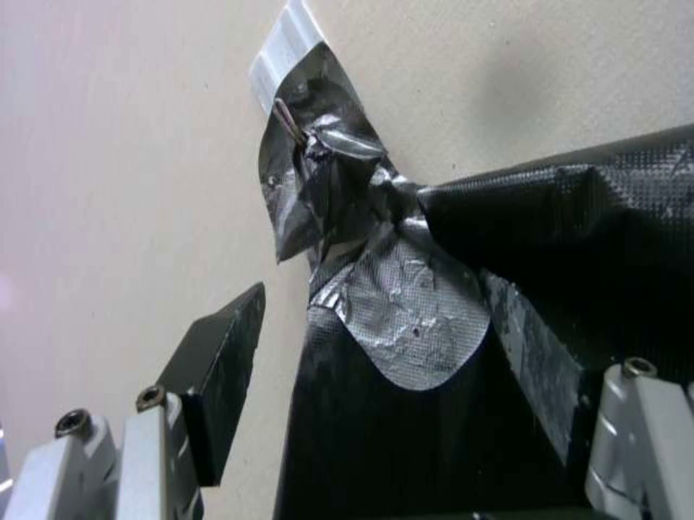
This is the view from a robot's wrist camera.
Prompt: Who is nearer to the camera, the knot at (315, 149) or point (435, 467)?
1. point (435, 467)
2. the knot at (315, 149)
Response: 1

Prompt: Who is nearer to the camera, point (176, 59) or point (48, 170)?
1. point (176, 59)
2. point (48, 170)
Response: 1

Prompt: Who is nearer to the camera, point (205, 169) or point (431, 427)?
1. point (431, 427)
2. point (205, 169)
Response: 1

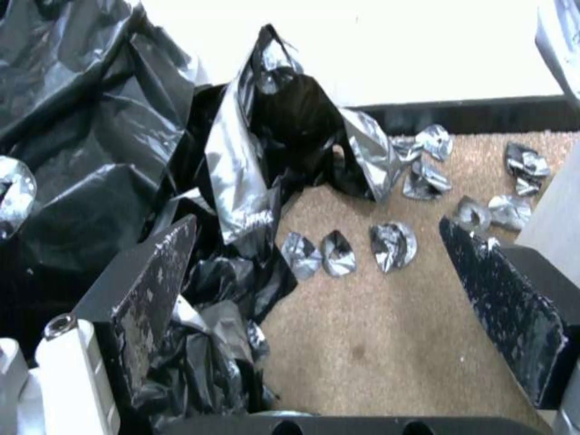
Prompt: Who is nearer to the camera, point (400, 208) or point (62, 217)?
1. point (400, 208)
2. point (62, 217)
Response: 2

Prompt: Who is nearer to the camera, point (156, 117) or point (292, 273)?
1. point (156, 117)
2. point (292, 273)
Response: 1

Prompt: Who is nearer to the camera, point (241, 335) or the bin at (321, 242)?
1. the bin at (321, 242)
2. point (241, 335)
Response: 2

